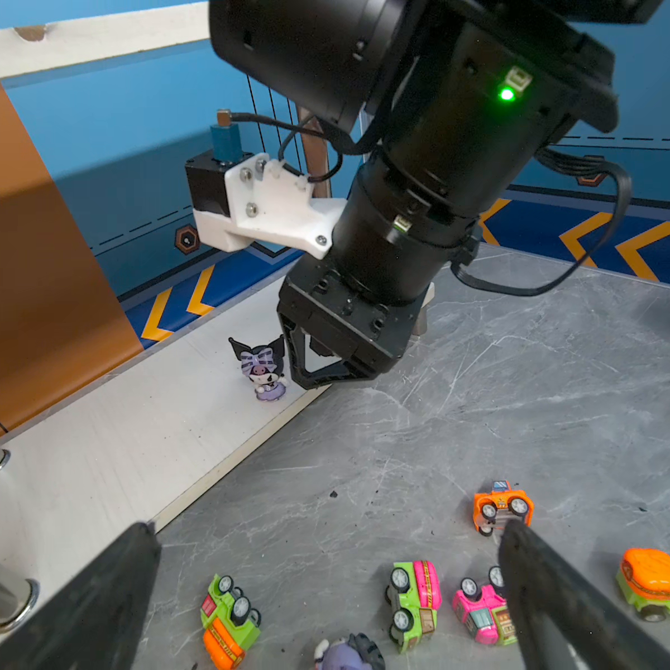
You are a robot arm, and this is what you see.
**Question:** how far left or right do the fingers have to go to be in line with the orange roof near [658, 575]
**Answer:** 21.4 cm right

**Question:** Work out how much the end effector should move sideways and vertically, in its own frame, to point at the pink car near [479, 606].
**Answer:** 10.4 cm right; 17.9 cm down

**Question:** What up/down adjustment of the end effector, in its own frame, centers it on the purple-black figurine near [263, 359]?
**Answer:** 8.4 cm down

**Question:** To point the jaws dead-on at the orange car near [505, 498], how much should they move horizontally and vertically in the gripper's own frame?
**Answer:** 14.5 cm right; 16.0 cm down

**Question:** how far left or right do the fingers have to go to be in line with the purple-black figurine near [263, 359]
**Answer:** 5.2 cm left

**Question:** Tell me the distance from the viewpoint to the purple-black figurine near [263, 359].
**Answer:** about 33.2 cm

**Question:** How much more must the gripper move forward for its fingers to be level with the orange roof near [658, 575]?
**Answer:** about 8.4 cm

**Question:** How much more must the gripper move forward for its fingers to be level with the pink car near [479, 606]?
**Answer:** about 8.3 cm

